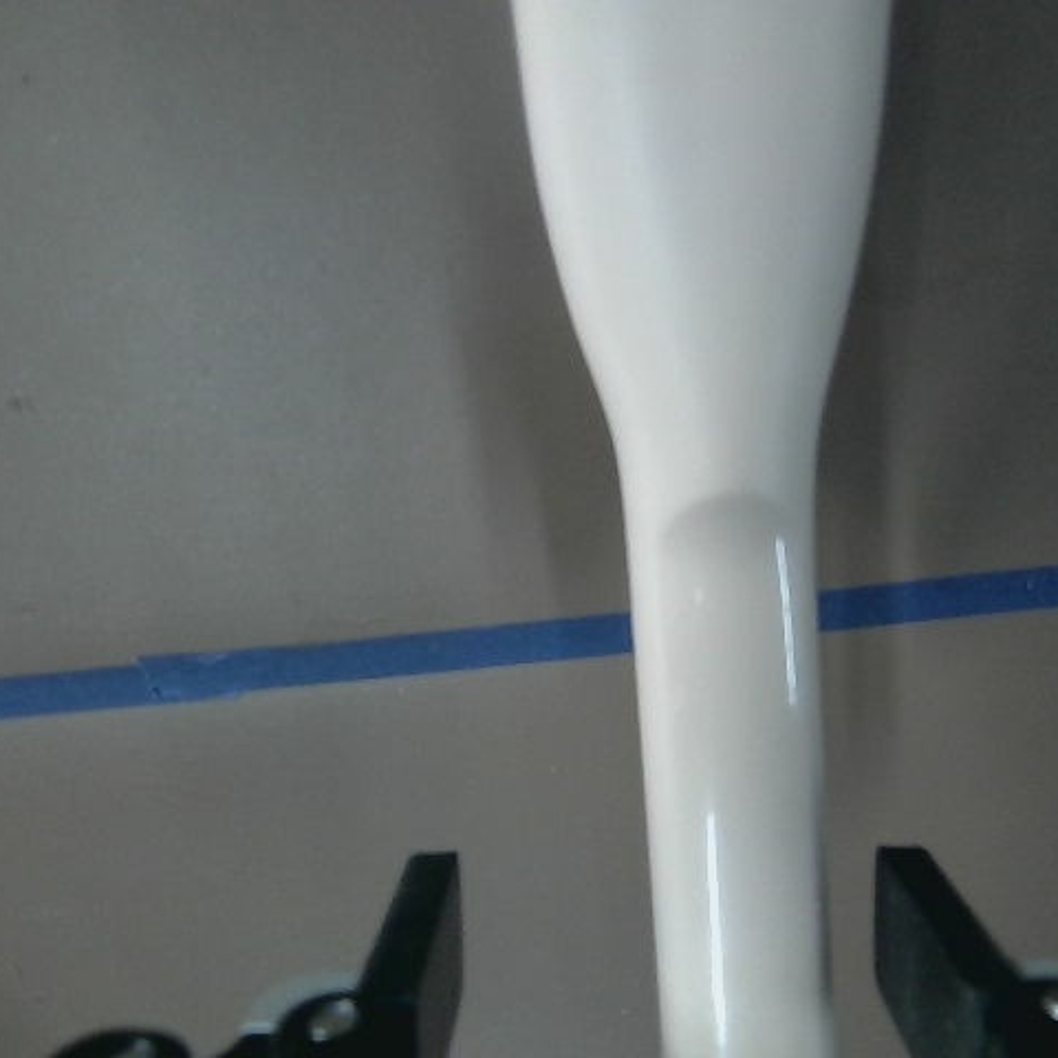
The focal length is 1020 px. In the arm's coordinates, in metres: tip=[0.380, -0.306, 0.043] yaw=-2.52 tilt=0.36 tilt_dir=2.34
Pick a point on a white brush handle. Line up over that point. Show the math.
White brush handle: pixel (702, 126)
Going straight down, the gripper lands at: (668, 904)
Gap right in the image ≈ 0.000 m
Gap up in the image ≈ 0.115 m
Image right, in the arm's axes = (cos(yaw), sin(yaw)) = (cos(-2.52), sin(-2.52)) = (-0.813, -0.582)
Image up, in the arm's axes = (-sin(yaw), cos(yaw)) = (0.582, -0.813)
Move = gap right × image right + gap up × image up = 0.000 × (-0.813, -0.582) + 0.115 × (0.582, -0.813) = (0.067, -0.093) m
Target = tip + move = (0.380, -0.306) + (0.067, -0.093) = (0.447, -0.399) m
Distance to move = √(0.067² + (-0.093)²) = 0.115 m
Lined up before the move (within 0.02 m)? 0.115 ≥ 0.02, so no
